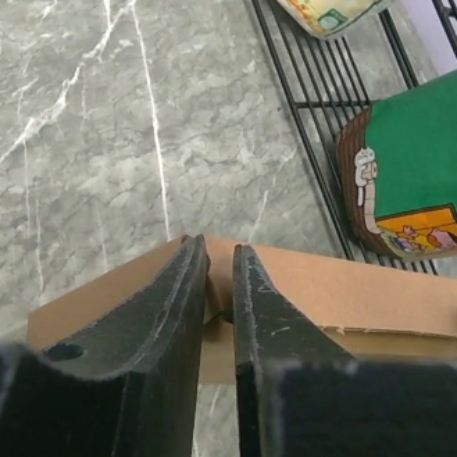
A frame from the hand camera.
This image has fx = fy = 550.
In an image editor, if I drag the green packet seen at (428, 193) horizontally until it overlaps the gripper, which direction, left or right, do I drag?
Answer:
left
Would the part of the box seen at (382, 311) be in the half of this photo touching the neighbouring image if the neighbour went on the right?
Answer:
yes
